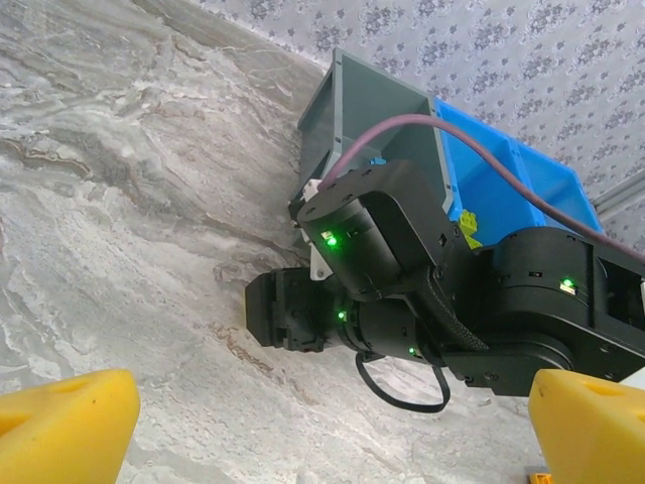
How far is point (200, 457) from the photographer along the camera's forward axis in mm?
305

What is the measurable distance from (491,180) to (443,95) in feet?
0.758

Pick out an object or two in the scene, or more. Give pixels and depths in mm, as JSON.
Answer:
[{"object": "grey-blue container", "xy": [353, 112], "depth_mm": 556}]

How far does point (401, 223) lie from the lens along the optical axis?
0.196 metres

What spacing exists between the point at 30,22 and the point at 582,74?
828 millimetres

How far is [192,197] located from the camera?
0.421 m

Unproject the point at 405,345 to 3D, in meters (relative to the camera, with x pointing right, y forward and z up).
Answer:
(0.045, 0.229, -0.059)

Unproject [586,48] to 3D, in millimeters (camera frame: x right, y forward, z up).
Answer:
(437, 661, 327)

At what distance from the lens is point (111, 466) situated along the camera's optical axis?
0.275 ft

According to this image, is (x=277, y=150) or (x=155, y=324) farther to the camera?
(x=277, y=150)

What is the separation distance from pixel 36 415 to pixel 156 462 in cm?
27.0

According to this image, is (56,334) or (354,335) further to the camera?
(56,334)

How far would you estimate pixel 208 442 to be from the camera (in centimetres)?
31.2

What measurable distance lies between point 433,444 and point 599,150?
755mm

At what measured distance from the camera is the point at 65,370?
29.3 centimetres

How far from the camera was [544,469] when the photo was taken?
17.95 inches

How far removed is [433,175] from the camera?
0.467 meters

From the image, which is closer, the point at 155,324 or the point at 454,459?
the point at 155,324
